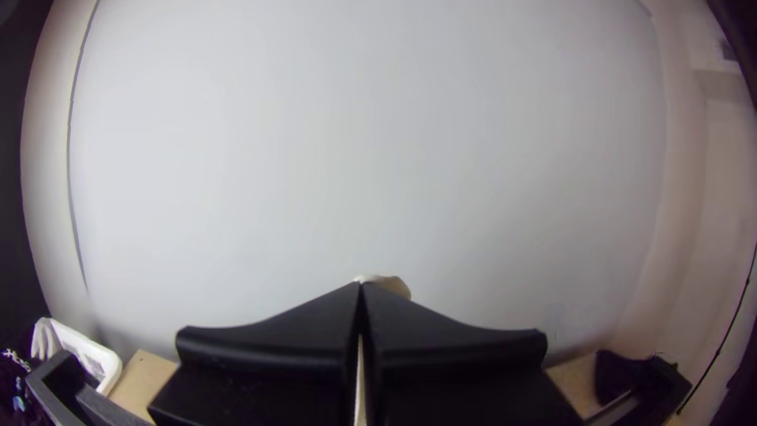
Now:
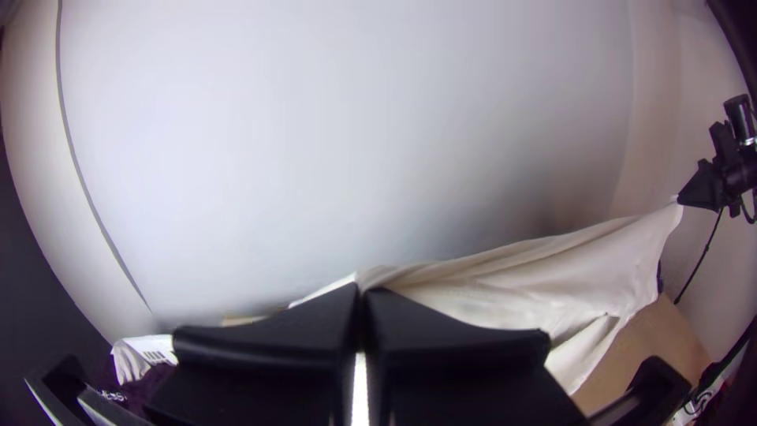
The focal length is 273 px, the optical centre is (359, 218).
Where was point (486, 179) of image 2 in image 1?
[486, 265]
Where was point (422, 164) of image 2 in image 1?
[407, 231]
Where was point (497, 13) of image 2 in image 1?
[526, 62]
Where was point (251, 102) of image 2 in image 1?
[224, 111]
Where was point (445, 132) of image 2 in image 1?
[443, 196]
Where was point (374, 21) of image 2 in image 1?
[380, 45]
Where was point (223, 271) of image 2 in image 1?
[158, 295]
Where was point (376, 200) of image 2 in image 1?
[340, 265]
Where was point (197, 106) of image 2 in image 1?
[173, 102]
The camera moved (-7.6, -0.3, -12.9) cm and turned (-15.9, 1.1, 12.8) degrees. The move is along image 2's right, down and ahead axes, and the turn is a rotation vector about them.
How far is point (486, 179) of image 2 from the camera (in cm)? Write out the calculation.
Match in image 1: (486, 265)
Lens distortion: too large to triangulate
Estimated depth ≈ 62.0 cm
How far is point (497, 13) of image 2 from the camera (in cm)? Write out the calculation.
Match in image 1: (526, 62)
Lens distortion: too large to triangulate
Estimated depth ≈ 42.1 cm
